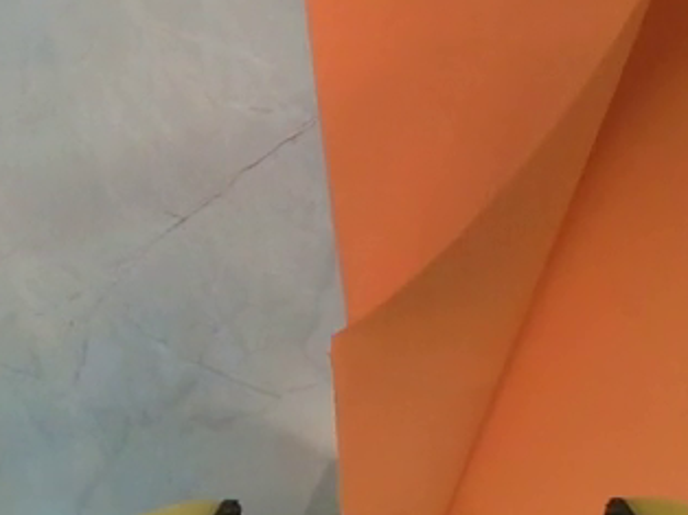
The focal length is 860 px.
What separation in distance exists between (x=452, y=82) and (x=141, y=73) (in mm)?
99

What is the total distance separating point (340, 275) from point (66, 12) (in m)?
0.112

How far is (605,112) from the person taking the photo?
13.2 cm

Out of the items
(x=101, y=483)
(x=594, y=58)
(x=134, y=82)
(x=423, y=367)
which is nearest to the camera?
(x=594, y=58)

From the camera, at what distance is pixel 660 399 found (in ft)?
0.463

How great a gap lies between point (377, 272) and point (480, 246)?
28 mm

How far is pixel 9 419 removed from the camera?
0.331 meters

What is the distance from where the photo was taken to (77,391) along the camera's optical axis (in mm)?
287

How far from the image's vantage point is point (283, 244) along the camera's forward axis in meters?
0.199

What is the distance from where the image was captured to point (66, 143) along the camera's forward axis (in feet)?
0.826

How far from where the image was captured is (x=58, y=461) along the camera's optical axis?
31.1cm

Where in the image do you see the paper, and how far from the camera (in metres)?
(640, 237), 0.135 metres

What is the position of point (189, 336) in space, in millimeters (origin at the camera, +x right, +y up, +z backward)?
(-41, -21, -235)

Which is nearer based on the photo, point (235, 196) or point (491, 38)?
point (491, 38)

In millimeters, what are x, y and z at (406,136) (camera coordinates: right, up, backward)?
(12, 23, -162)

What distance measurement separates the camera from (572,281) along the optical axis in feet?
0.476

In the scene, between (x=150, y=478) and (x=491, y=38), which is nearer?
(x=491, y=38)

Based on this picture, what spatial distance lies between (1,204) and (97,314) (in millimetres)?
57
